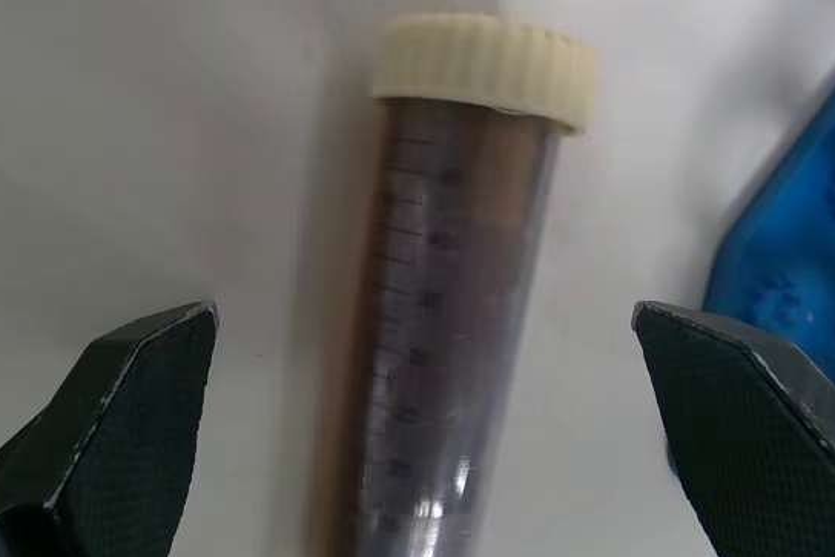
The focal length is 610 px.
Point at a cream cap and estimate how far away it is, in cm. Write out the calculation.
Pixel: (481, 60)
Endpoints: (480, 105), (494, 18)
Apparent size = √((494 − 480)² + (105 − 18)²) = 88 px
True size ≈ 1.3 cm
Distance = focal length × true size ÷ apparent size = 610 × 1.3 ÷ 88 = 9.0 cm
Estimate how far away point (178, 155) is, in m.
0.10
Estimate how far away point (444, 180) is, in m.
0.10
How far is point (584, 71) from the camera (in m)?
0.10
